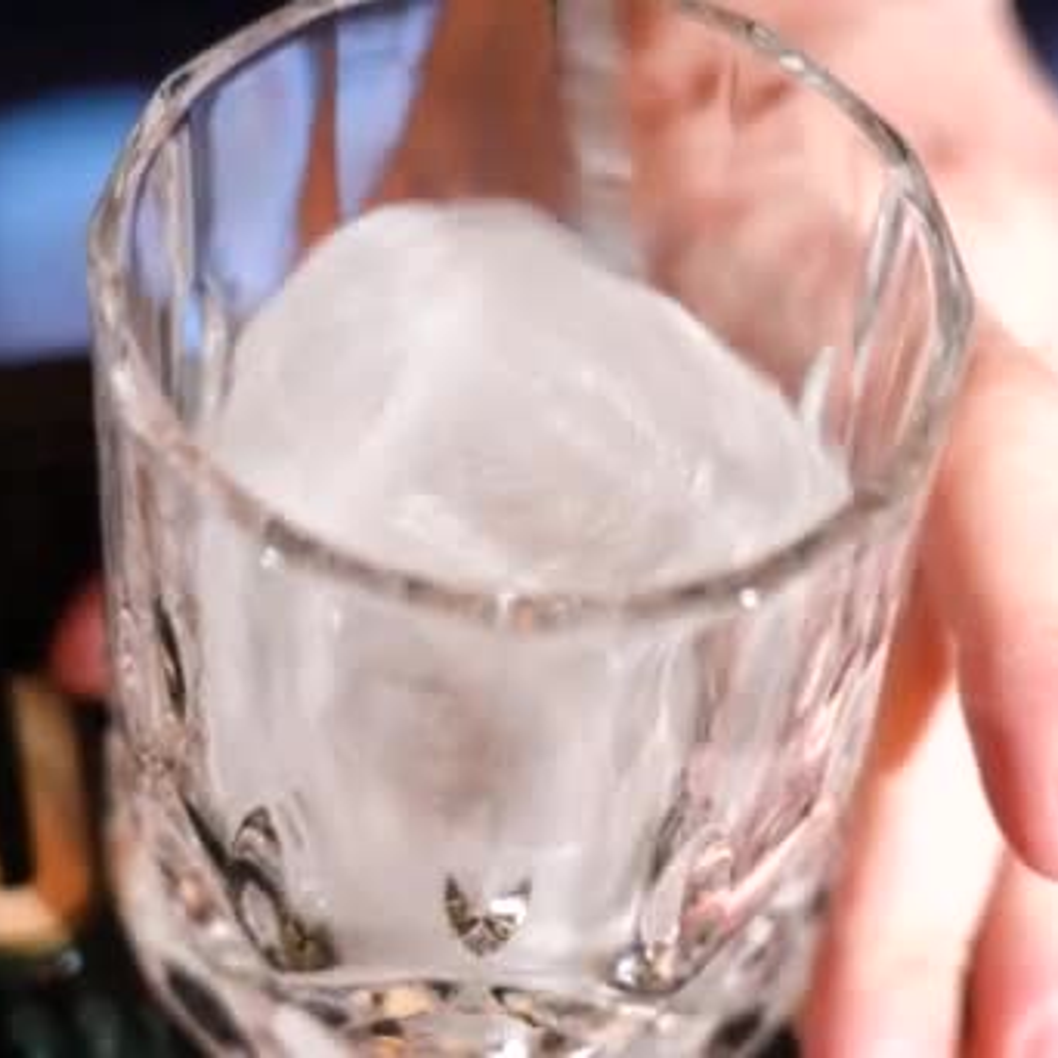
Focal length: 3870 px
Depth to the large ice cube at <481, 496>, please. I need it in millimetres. 309 millimetres
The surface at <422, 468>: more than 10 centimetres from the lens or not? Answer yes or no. yes
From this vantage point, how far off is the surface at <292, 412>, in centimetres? 31.3 centimetres
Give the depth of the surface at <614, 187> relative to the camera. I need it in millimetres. 339 millimetres
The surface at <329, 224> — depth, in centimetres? 33.3 centimetres
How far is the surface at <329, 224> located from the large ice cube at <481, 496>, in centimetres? 3.6 centimetres
